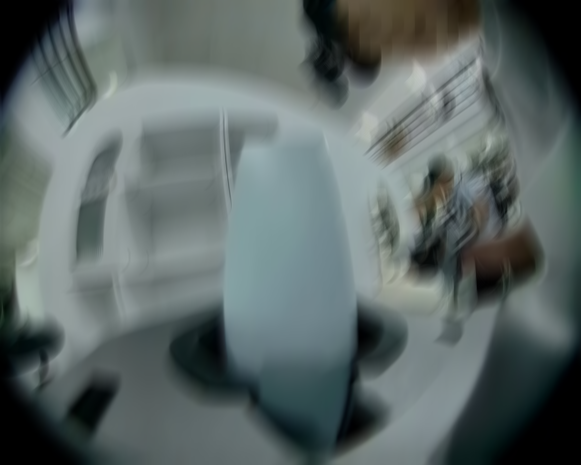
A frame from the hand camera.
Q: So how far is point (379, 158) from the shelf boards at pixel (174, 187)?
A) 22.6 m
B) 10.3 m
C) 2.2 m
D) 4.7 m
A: C
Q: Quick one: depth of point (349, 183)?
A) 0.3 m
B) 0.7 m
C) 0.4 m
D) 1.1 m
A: D
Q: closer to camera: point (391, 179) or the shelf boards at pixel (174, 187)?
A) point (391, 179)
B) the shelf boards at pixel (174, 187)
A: B
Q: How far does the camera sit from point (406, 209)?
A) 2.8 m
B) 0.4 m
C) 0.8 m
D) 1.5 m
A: D
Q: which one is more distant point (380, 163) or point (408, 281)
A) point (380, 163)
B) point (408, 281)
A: A
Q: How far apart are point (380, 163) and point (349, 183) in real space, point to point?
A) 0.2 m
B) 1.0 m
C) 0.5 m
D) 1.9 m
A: B
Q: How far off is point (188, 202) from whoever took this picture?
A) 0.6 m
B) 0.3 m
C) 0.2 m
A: A
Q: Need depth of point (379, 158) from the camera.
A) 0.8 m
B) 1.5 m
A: B
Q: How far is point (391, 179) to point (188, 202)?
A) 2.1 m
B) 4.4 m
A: A
